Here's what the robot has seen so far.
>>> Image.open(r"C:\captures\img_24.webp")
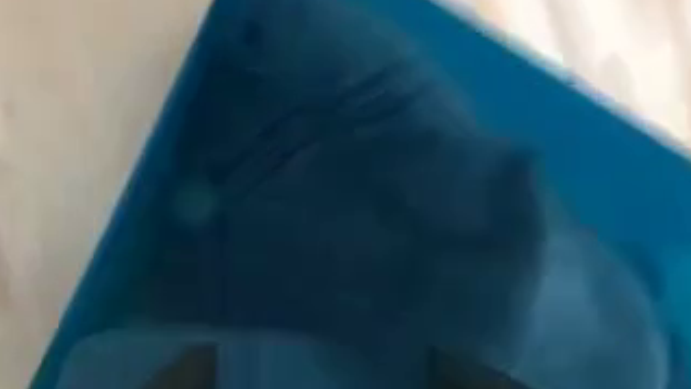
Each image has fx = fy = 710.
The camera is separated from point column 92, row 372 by 17 cm.
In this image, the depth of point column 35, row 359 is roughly 23 cm.
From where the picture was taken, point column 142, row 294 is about 24 cm away.
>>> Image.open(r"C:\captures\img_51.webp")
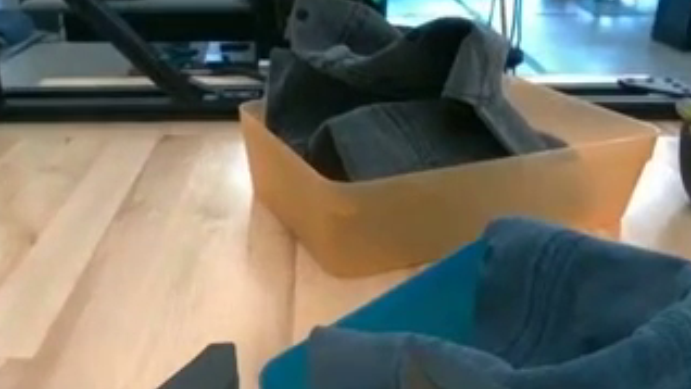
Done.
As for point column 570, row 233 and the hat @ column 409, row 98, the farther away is the hat @ column 409, row 98.
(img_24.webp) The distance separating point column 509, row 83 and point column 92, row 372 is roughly 17 cm.
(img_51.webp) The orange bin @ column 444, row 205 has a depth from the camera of 44 cm.
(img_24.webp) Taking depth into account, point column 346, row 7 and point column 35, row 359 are 16 cm apart.
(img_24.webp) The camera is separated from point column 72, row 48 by 25 cm.
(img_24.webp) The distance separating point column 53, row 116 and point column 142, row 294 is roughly 7 cm.
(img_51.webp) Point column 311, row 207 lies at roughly 44 cm from the camera.
